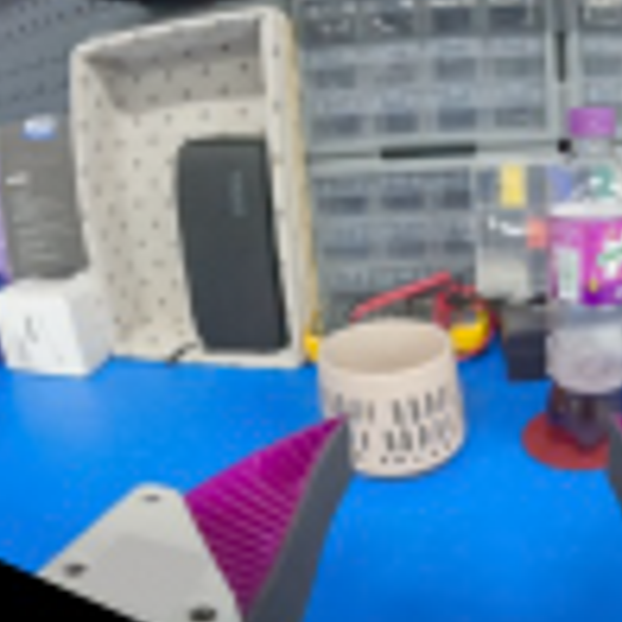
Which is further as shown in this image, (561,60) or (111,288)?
(111,288)

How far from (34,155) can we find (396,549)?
23.36 inches

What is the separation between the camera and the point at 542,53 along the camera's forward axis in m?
0.473

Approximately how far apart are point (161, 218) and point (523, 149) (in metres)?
0.421

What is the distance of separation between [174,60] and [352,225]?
0.276 metres

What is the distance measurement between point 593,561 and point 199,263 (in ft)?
1.449

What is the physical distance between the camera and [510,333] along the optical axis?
0.455 meters

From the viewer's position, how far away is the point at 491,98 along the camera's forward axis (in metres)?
0.508

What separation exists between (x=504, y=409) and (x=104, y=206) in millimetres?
476

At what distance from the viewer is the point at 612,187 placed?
0.283 metres

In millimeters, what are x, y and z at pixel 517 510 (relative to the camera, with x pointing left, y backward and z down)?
(-120, -320, 131)

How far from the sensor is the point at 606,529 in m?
0.281

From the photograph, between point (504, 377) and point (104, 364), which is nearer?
point (504, 377)

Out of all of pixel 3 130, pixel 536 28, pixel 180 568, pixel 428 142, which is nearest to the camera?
pixel 180 568

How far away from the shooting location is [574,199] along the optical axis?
0.295 meters

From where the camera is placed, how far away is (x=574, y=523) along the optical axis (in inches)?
11.56

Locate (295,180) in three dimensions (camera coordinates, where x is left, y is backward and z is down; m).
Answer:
(0.018, -0.531, -0.124)

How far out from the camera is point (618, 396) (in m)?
0.334

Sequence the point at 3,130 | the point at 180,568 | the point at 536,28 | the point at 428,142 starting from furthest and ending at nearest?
the point at 3,130 → the point at 428,142 → the point at 536,28 → the point at 180,568

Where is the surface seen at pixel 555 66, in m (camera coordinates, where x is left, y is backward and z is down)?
(-0.236, -0.474, -0.242)

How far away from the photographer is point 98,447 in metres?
0.455

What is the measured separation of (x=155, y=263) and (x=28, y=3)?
591 mm

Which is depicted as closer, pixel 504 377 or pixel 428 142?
pixel 504 377
